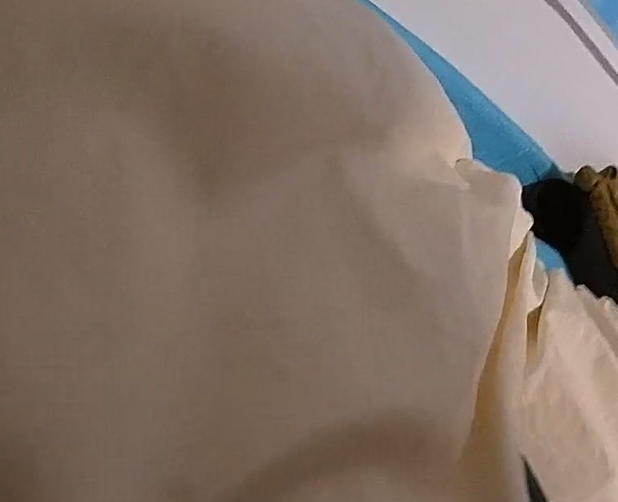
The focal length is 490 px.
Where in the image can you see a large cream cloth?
(134, 313)

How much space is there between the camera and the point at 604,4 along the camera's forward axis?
0.878 feet

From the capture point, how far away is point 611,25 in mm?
277

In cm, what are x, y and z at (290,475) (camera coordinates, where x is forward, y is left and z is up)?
(7.1, 0.3, -3.5)

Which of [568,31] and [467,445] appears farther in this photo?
[568,31]

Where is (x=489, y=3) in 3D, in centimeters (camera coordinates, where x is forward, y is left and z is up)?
(28.5, -11.1, 17.0)

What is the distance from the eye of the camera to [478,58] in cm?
31.4

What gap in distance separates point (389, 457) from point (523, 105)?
33.0cm

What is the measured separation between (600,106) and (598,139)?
0.032m

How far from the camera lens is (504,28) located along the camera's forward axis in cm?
29.6

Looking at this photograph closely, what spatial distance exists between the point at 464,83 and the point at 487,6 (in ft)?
0.198

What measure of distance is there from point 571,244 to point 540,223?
0.120ft

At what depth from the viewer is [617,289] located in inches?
11.80

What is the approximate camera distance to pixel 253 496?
68 millimetres

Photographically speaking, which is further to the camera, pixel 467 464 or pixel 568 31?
pixel 568 31

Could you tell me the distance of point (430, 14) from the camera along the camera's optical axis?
29.6 centimetres

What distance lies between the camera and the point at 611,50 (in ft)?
0.957
